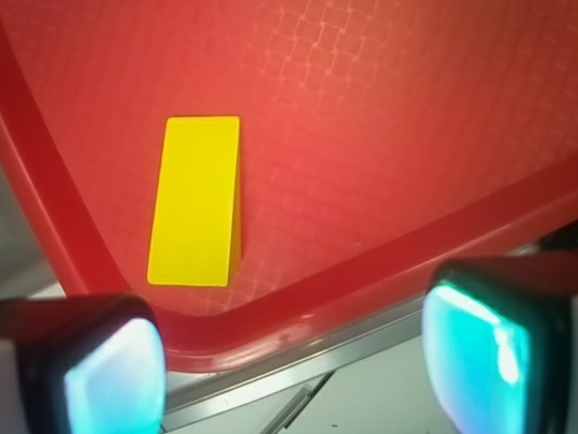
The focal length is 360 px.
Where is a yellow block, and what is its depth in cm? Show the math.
Position in the image: (196, 250)
Endpoints: (193, 285), (196, 118)
Span in pixels = √((196 − 193)² + (285 − 118)²) = 167 px
Physical span ≈ 7.0 cm
Distance = focal length × physical span / span in pixels = 360 × 7.0 / 167 = 15.1 cm
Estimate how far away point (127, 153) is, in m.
0.16
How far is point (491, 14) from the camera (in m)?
0.14
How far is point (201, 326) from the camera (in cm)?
15.8
